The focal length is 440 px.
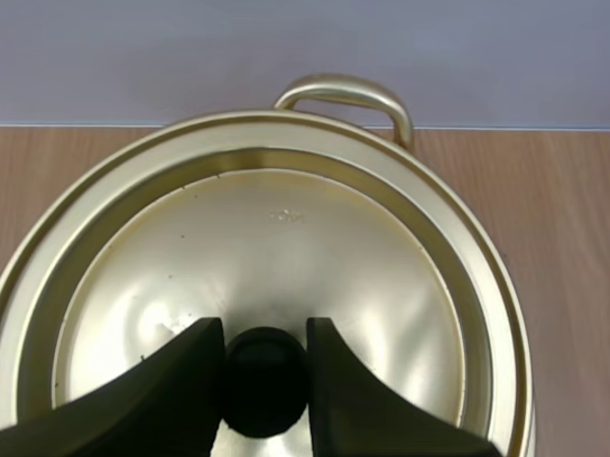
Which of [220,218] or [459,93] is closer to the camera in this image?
[220,218]

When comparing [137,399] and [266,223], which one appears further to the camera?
[266,223]

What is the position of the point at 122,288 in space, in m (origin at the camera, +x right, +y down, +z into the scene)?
(-0.057, 0.019, 0.137)

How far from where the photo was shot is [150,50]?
169mm

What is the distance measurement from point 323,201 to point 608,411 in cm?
18.6

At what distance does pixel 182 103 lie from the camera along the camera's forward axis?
208 mm

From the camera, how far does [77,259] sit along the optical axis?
0.131 metres

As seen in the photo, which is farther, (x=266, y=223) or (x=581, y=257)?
(x=581, y=257)

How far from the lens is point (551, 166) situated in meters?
0.237

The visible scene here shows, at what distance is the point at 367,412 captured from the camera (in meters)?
0.068

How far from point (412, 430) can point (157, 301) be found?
0.100 meters

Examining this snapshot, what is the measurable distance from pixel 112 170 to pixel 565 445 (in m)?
0.232

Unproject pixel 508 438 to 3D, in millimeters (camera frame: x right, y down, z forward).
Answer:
(62, 64, 131)

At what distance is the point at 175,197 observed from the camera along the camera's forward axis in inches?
5.58

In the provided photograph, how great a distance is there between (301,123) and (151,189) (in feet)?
0.168

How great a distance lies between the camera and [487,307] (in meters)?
0.137

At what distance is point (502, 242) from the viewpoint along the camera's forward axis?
22.6 cm
